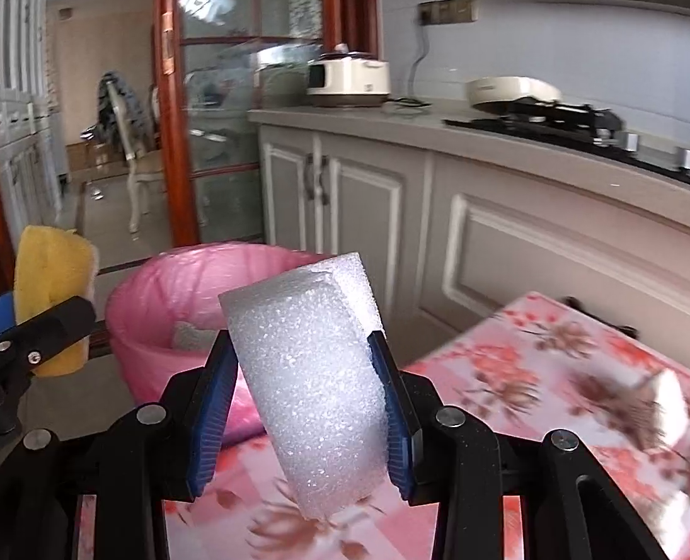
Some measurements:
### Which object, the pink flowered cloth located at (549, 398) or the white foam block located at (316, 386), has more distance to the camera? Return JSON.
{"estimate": "pink flowered cloth"}

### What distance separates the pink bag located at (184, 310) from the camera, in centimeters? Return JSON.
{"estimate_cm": 47.0}

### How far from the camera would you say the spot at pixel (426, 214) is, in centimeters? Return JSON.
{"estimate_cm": 71.8}

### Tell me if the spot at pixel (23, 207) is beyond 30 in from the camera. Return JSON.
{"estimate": true}

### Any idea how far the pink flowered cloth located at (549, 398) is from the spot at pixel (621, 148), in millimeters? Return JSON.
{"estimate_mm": 382}

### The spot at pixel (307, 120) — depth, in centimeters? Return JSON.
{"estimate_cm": 92.5}

